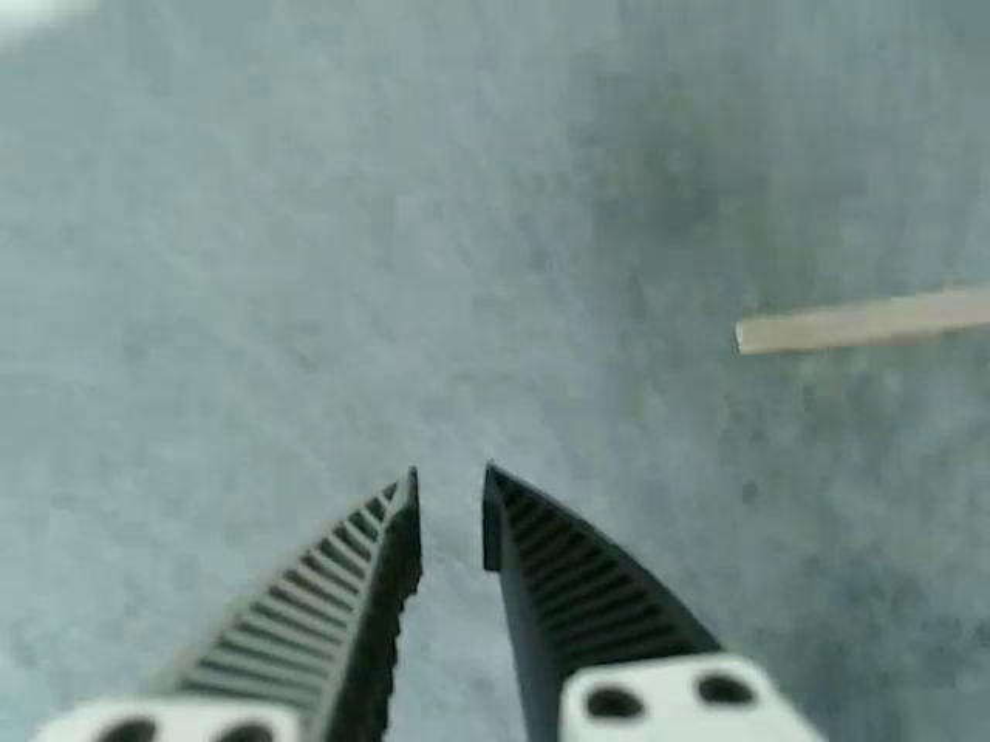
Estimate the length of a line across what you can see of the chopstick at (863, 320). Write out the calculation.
True size ≈ 1.9 cm
Endpoints: (861, 302), (867, 345)
Apparent size = sqrt((867 - 861)^2 + (345 - 302)^2) = 43 px
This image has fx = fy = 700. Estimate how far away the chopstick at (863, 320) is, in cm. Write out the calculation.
Depth = focal length * true size / apparent size = 700 * 1.9 / 43 = 30.9 cm
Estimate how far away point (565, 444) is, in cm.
31.6
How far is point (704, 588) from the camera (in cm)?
29.4
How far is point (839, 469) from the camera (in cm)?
29.3
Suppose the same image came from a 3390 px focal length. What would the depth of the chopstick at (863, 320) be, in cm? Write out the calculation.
Depth = focal length * true size / apparent size = 3390 * 1.9 / 43 = 149.8 cm
